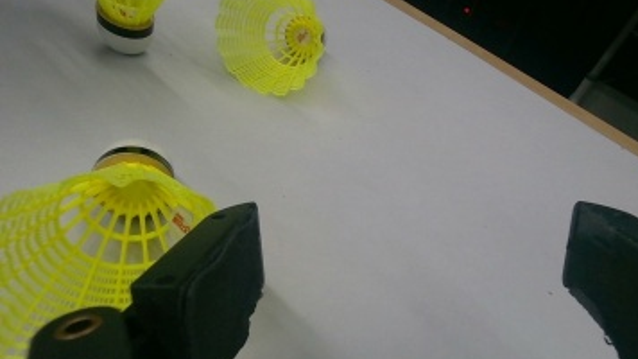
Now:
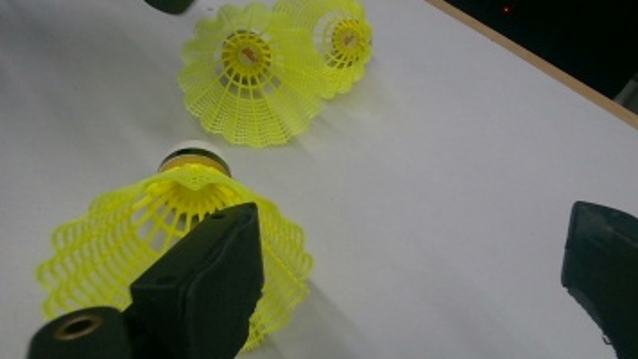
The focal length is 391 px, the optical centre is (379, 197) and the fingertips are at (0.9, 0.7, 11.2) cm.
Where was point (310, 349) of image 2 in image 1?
[266, 350]
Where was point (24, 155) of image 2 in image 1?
out of view
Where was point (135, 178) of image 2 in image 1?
[59, 176]
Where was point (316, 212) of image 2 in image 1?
[267, 211]
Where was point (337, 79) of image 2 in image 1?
[291, 76]
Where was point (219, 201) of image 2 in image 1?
[161, 202]
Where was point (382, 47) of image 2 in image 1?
[339, 45]
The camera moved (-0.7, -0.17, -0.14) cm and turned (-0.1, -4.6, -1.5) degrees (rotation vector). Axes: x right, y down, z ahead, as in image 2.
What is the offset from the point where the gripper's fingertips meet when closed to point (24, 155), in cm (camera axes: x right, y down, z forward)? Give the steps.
In image 1: out of view, so can't triangulate
Depth by eye ≈ 15.7 cm
Right of the camera = (x - centre x) × depth / focal length = (24 - 379) × 15.7 / 391 = -14.3 cm
Down from the camera = (y - centre y) × depth / focal length = (155 - 197) × 15.7 / 391 = -1.7 cm
From the fingertips = (right, down, depth) - fingertips = (-14.3, -1.7, 15.7) - (0.9, 0.7, 11.2) = (-15.2, -2.4, 4.5) cm
Between the fingers? no
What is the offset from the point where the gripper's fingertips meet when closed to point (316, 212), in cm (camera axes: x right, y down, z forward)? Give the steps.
In image 1: (267, 211)
Lens distortion: small
Without the rotation = (267, 211) rotated by (0.1, 4.6, 1.5) degrees = (300, 208)
Shift in x = 300 - 316 = -16 px
Pixels from centre = 300 - 379 = -79 px
Depth = (focal length × move right - pixels from centre × move ahead) / shift = (391 × (-0.7) - (-79) × (-0.14)) / (-16) = (-273.7 - 11.06) / (-16) = -284.76 / (-16) = 17.8 cm
Right of the camera = (x - centre x) × depth / focal length = (316 - 379) × 17.8 / 391 = -2.9 cm
Down from the camera = (y - centre y) × depth / focal length = (212 - 197) × 17.8 / 391 = 0.7 cm
From the fingertips = (right, down, depth) - fingertips = (-2.9, 0.7, 17.8) - (0.9, 0.7, 11.2) = (-3.8, 0.0, 6.6) cm
Between the fingers? no
